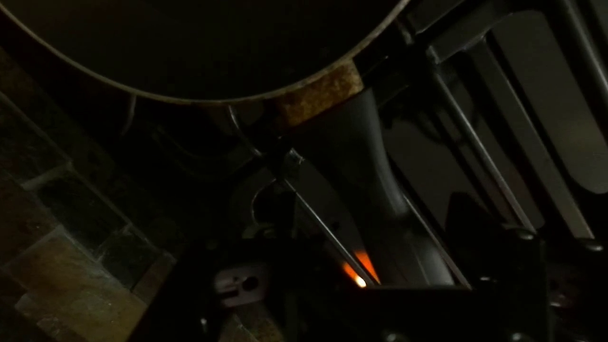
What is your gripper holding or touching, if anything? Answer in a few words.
The pan's handle
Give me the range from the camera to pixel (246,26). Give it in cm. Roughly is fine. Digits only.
16
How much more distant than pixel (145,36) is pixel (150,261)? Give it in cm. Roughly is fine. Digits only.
13
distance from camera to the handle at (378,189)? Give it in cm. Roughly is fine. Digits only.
15
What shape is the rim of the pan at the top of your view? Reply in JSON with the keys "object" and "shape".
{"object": "pan rim", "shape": "round"}
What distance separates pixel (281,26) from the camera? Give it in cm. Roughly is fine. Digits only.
16
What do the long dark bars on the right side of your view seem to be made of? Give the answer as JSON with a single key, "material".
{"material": "metal"}
